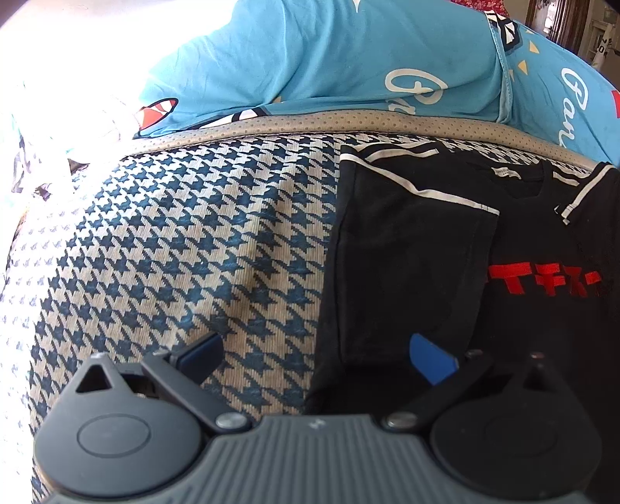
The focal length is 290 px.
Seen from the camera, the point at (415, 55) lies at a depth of twenty-five centimetres.
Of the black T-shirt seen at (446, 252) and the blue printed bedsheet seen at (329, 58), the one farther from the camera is the blue printed bedsheet.
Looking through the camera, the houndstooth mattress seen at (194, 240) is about twenty-one centimetres away.
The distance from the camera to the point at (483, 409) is five centimetres.
